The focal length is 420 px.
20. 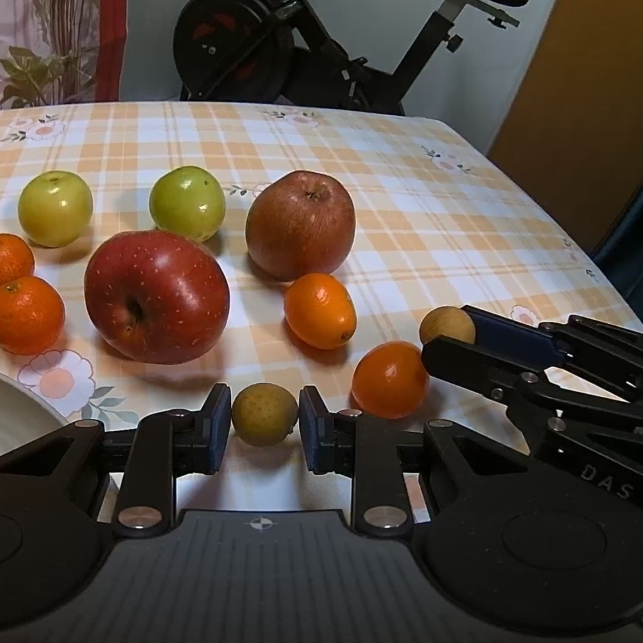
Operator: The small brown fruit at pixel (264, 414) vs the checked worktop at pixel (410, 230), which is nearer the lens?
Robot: The small brown fruit
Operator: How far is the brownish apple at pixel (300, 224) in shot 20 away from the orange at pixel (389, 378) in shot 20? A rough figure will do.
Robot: Approx. 92 mm
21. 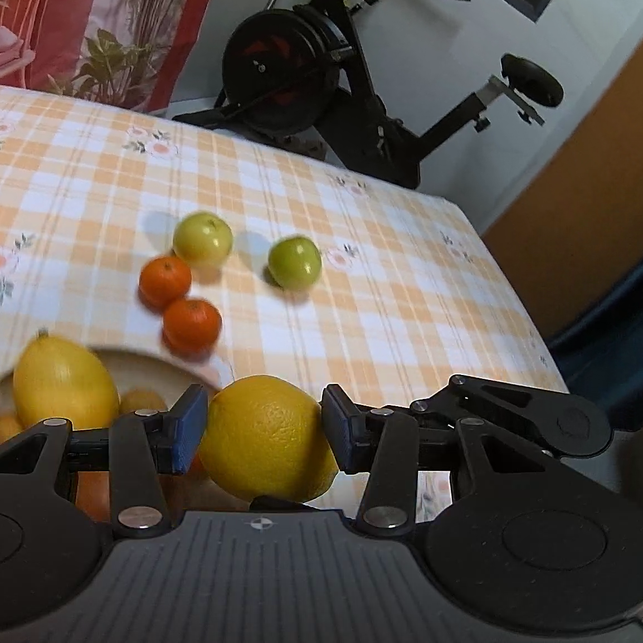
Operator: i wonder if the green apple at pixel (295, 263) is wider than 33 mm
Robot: Yes
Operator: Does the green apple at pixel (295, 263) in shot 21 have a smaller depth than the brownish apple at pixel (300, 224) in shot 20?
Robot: No
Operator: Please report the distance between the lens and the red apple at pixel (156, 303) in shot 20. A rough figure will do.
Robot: Approx. 164 mm
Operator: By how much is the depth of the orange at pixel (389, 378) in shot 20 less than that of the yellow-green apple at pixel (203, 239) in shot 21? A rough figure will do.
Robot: 134 mm
